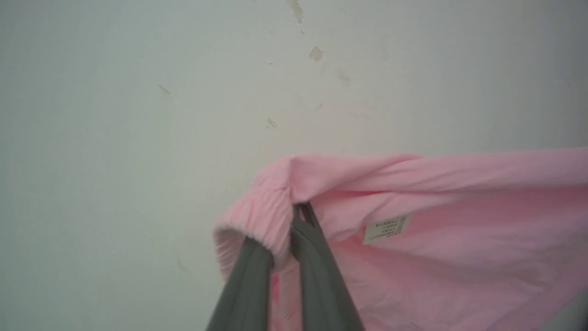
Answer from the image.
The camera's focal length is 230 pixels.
Prompt: Of point x=468, y=41 and point x=185, y=164, which lies nearer to the camera? Return JSON.
Response: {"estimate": "point x=185, y=164"}

Prompt: how far away is point x=156, y=39 from point x=450, y=19
In centimetres, please. A rough figure will do. Return JSON.
Response: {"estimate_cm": 41}

Prompt: Let me know the depth of point x=196, y=62. In centimetres, please. A rough figure will do. Return JSON.
Response: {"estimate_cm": 29}

Prompt: Tell me the distance between the camera and point x=309, y=54. In centimetres, please. A rough figure will do. Return JSON.
Response: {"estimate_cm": 31}

Prompt: camera to point x=450, y=98 distance pls
In centimetres, please. A rough figure will do. Return JSON.
Response: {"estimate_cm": 34}

Prompt: Along the viewing direction, how far away is point x=156, y=39? In centimetres, please. A rough figure will do. Return JSON.
Response: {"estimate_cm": 28}

Prompt: What depth would a depth sensor at the camera report for point x=450, y=19? In centimetres, please. A rough figure will do. Return JSON.
Response: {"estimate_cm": 32}

Prompt: Point x=196, y=62 is how far from point x=450, y=98? In centimetres, please. A rough figure will do. Return JSON.
Response: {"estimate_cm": 37}

